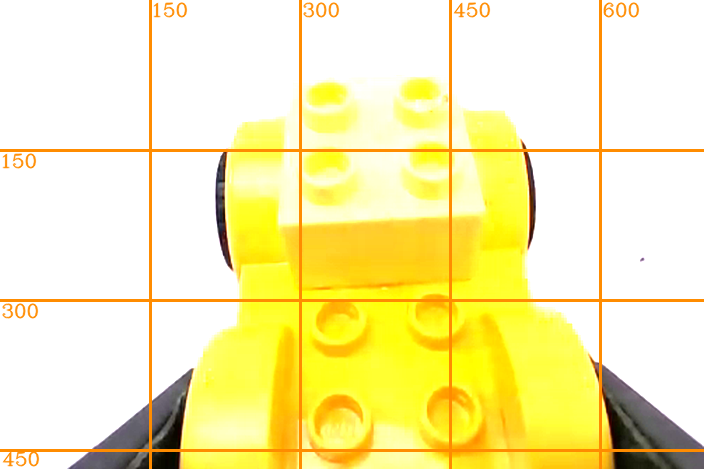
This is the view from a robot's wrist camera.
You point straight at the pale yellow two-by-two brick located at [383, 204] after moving 0 centimeters left and 4 centimeters up.
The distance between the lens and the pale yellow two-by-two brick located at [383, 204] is 8 centimeters.
